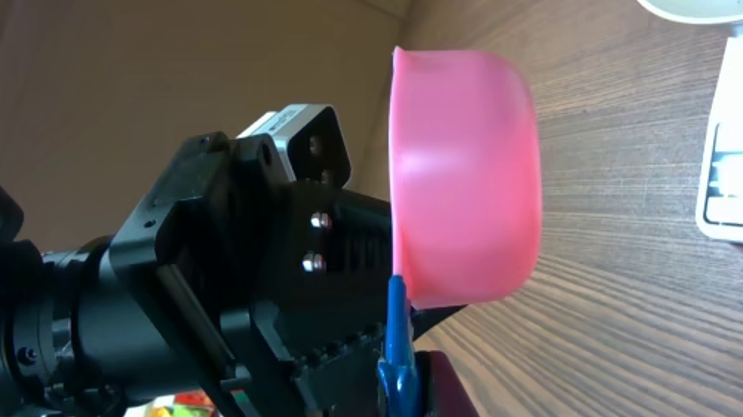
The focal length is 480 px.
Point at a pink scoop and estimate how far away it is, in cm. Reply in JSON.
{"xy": [464, 141], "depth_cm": 10.9}
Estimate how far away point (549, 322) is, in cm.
35.5
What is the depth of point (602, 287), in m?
0.320
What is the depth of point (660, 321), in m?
0.274
